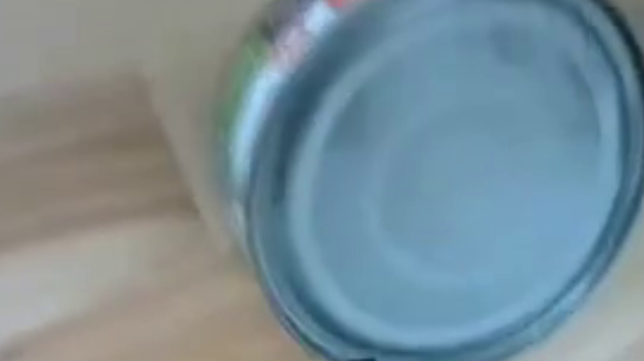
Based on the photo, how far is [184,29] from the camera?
0.489 ft

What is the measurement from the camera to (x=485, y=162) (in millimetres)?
142

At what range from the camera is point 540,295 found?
0.154m

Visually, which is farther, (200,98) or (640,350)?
(640,350)

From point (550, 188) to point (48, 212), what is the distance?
0.095 m

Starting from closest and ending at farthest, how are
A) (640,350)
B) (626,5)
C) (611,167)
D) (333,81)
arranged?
(333,81)
(611,167)
(626,5)
(640,350)

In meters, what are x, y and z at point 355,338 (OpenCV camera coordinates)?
(0.006, 0.029, 0.142)

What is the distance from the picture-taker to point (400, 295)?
0.143m

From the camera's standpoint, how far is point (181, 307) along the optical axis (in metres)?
0.168

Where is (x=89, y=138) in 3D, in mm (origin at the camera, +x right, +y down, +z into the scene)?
(-41, -7, 151)

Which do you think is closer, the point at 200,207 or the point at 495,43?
the point at 495,43

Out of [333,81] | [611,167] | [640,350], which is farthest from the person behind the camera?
[640,350]

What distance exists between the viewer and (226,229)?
166 mm

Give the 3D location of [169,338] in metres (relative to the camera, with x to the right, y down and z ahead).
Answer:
(-0.032, 0.034, 0.170)

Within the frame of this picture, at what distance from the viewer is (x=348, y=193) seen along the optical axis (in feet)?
0.443

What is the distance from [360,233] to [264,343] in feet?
0.174

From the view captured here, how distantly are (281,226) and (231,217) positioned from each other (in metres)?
0.036

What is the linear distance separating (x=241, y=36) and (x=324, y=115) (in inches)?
1.30

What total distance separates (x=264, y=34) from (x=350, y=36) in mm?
32

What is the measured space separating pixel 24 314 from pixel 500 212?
0.093m

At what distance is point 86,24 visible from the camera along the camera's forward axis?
0.472 feet

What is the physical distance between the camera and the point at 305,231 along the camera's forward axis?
13.4 centimetres

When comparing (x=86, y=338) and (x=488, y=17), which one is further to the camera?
(x=86, y=338)
